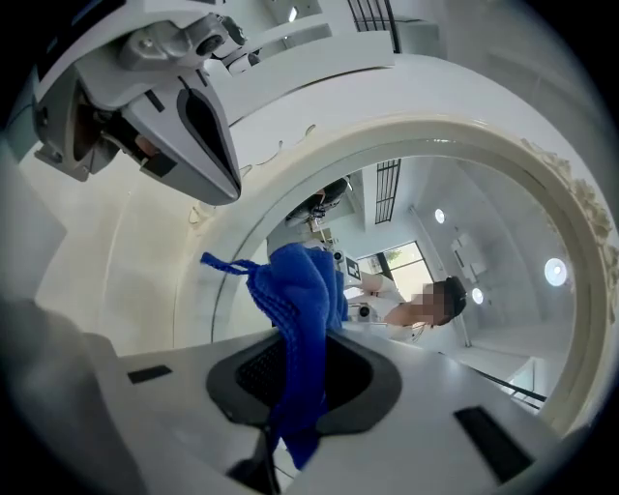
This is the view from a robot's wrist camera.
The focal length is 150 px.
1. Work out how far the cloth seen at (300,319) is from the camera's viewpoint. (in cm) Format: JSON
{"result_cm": 8.6}
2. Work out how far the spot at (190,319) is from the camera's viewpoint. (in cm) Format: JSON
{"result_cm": 15.5}
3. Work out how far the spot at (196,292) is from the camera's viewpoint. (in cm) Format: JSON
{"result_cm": 16.9}
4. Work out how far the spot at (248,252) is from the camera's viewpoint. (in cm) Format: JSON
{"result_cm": 21.2}
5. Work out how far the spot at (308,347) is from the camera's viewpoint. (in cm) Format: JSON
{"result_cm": 7.7}
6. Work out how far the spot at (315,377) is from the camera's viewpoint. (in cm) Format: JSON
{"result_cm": 6.9}
